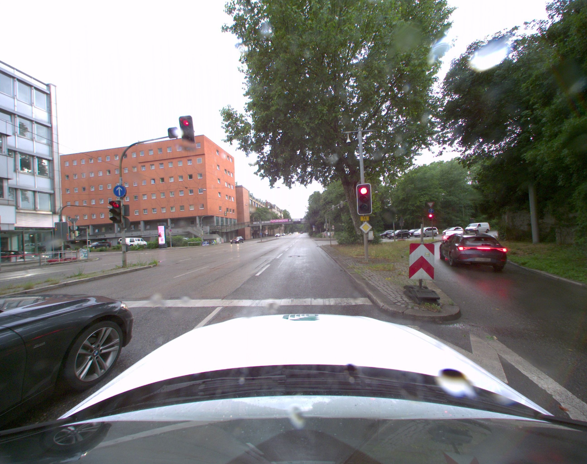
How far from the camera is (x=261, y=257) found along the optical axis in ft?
47.6

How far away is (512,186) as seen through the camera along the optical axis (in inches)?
767

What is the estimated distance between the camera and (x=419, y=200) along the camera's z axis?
52703mm

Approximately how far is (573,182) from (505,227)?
47.1ft

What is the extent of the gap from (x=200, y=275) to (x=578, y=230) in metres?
16.6

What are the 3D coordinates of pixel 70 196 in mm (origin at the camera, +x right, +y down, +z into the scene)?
(-65367, -9825, 63248)

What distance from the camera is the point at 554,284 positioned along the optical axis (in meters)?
6.55

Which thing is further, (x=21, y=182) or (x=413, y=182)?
(x=413, y=182)

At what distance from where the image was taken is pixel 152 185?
2320 inches

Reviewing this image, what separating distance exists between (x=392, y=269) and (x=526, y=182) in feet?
49.1

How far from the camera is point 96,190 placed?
6185cm

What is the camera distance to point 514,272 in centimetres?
830

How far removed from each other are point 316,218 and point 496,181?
155 feet

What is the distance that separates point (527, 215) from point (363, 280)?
20.1 metres

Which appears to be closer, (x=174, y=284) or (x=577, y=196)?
(x=174, y=284)

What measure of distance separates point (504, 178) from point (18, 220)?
3810cm

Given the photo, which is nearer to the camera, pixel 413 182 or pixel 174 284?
pixel 174 284

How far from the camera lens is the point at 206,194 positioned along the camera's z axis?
56396 millimetres

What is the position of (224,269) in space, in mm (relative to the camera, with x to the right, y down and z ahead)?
(-3299, 1721, 9866)

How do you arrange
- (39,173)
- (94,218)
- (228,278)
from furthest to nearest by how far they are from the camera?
(94,218) > (39,173) > (228,278)

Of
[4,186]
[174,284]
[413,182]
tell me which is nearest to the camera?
[174,284]

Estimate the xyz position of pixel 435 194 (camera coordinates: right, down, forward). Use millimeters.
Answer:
(33174, -8628, 52703)

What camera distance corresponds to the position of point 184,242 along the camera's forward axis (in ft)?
147
